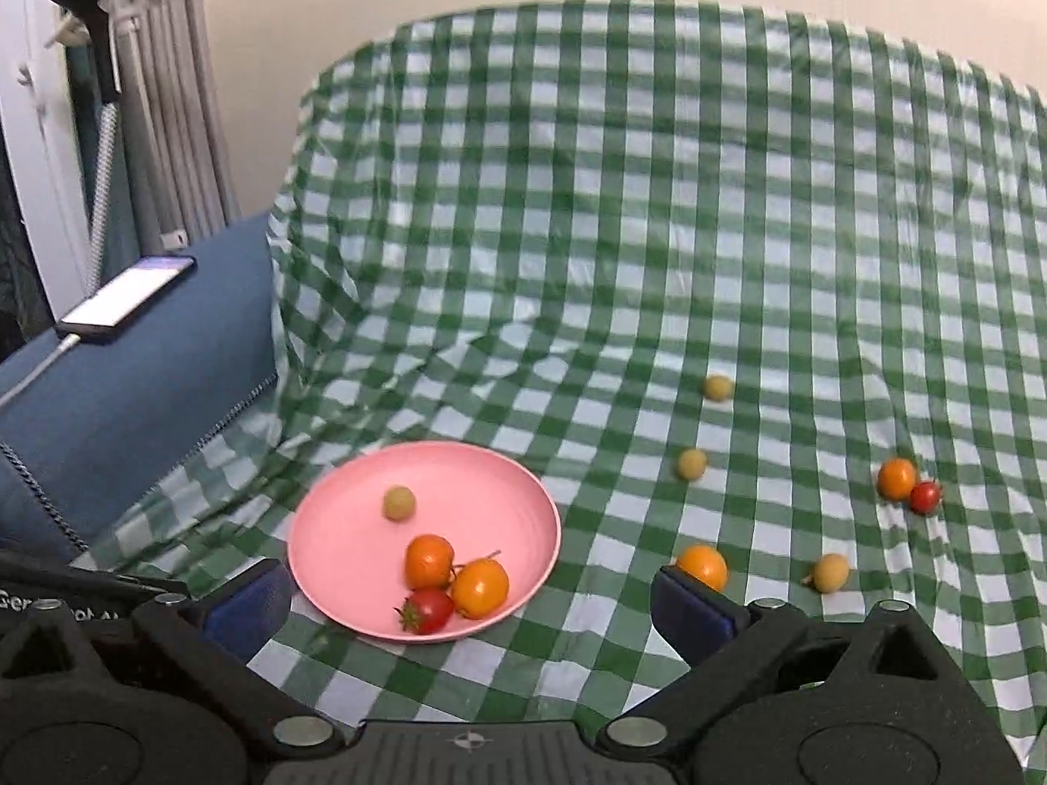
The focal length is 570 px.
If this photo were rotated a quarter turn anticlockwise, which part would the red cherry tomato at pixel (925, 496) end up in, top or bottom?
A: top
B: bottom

A

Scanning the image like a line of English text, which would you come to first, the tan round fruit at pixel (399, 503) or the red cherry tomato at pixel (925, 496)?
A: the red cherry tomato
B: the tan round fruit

B

